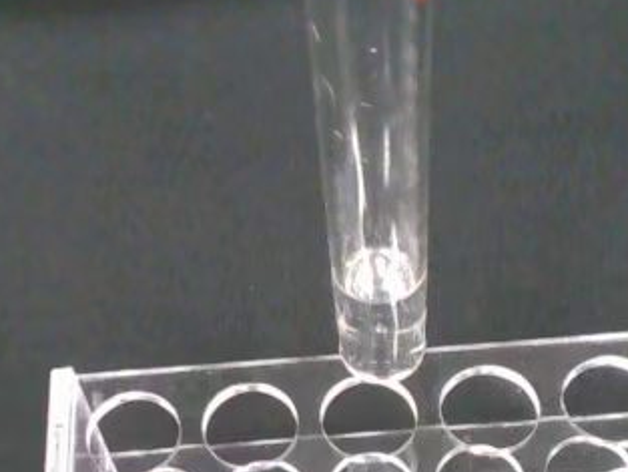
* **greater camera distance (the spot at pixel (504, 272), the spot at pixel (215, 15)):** The spot at pixel (215, 15).
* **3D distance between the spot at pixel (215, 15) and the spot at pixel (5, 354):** 14.2 centimetres.
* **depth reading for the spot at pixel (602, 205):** 35.9 centimetres.
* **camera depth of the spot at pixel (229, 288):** 34.8 centimetres.
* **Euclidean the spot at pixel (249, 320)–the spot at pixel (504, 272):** 7.2 centimetres.
